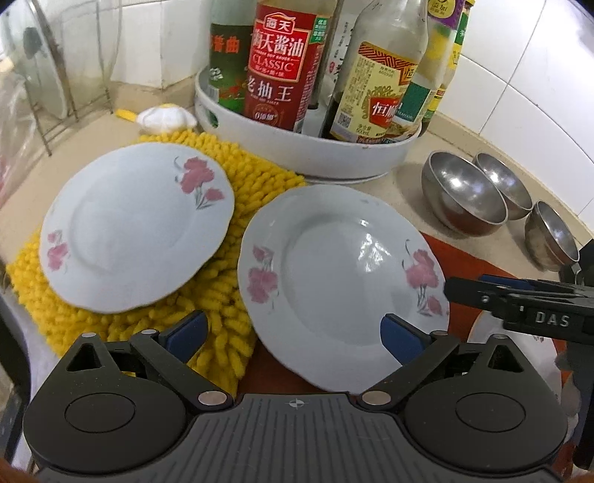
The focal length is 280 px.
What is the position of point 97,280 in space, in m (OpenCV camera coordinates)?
(-0.140, 0.021, 0.156)

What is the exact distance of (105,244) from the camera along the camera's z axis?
17.8cm

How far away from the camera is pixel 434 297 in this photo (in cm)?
21.0

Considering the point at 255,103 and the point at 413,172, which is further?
the point at 413,172

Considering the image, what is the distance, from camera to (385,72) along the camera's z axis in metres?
0.18

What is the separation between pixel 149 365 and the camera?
7.2 centimetres

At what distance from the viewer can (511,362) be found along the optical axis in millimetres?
66

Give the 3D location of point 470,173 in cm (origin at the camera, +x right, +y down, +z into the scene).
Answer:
(21.6, -9.5, 28.4)

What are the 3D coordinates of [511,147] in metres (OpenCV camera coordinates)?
(0.400, -0.192, 0.372)

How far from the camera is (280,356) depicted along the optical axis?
0.15m

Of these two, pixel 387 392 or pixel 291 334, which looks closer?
pixel 387 392

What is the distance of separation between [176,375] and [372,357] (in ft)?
0.46

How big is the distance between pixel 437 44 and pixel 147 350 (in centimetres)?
32.1

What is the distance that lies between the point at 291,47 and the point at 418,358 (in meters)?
0.21

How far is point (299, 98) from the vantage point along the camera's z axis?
0.698 feet

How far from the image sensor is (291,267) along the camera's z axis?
19.8 cm

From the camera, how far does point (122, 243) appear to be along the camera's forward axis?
0.599ft

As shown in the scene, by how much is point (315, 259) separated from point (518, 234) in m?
0.34

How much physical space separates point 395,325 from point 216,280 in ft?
0.39

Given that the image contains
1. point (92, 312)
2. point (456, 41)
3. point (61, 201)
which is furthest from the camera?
point (456, 41)

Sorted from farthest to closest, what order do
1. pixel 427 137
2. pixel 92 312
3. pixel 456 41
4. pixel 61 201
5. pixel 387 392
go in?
pixel 427 137 > pixel 456 41 > pixel 61 201 > pixel 92 312 > pixel 387 392

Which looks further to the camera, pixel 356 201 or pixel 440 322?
pixel 356 201

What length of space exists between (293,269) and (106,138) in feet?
0.97
